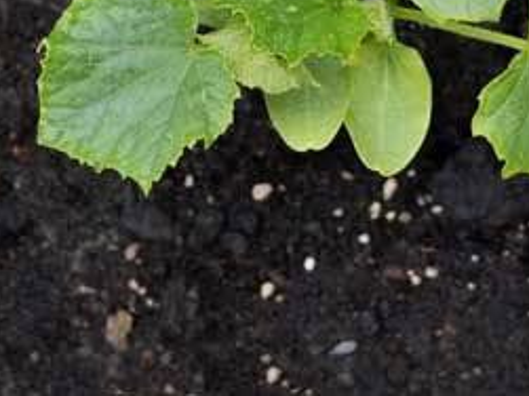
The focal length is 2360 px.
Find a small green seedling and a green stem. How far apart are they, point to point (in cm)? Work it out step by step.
Small green seedling: pixel (342, 41), depth: about 69.5 cm
Green stem: pixel (460, 28), depth: about 73.5 cm
Offset across the image: about 3.4 cm
Depth offset = 73.5 - 69.5 = 4.0 cm
Total distance = sqrt(offset across the image^2 + depth offset^2) = sqrt(3.4^2 + 4.0^2) = 5.2 cm
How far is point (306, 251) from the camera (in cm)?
83.2
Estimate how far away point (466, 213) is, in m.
0.829
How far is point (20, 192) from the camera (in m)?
0.835
